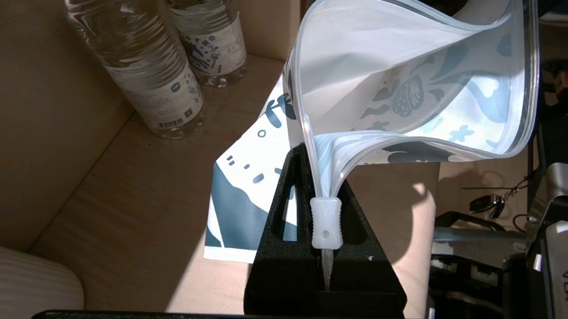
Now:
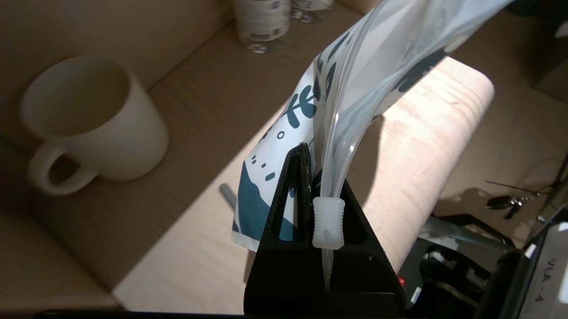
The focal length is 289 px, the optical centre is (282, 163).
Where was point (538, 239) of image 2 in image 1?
[539, 245]
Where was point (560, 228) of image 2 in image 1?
[558, 230]
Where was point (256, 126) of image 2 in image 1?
[194, 234]
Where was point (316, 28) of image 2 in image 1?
[236, 90]
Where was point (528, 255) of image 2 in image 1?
[537, 268]
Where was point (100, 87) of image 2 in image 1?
out of view
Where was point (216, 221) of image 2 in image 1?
out of view
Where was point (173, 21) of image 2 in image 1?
[51, 140]
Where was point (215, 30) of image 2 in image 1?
[118, 125]
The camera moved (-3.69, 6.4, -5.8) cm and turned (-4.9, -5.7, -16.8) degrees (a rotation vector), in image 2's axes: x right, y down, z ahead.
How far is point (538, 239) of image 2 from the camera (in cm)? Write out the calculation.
In image 1: (539, 245)
Lens distortion: small
With the camera's turn undone = (539, 245) rotated by (4.9, 5.7, 16.8) degrees = (551, 304)
Disparity in y = 304 - 239 = 65 px
Pixels from centre = 304 - 163 = 141 px
Depth = (focal length · move down - pixels from centre · move ahead) / disparity = (289 · 6.4 - 141 · (-5.8)) / 65 = (1849.6 - (-817.8)) / 65 = 2667.4 / 65 = 41.0 cm
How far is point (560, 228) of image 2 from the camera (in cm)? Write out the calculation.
In image 1: (558, 230)
Lens distortion: small
With the camera's turn undone = (558, 230) rotated by (4.9, 5.7, 16.8) degrees = (578, 296)
Disparity in y = 296 - 228 = 68 px
Pixels from centre = 296 - 163 = 133 px
Depth = (focal length · move down - pixels from centre · move ahead) / disparity = (289 · 6.4 - 133 · (-5.8)) / 68 = (1849.6 - (-771.4)) / 68 = 2621 / 68 = 38.5 cm
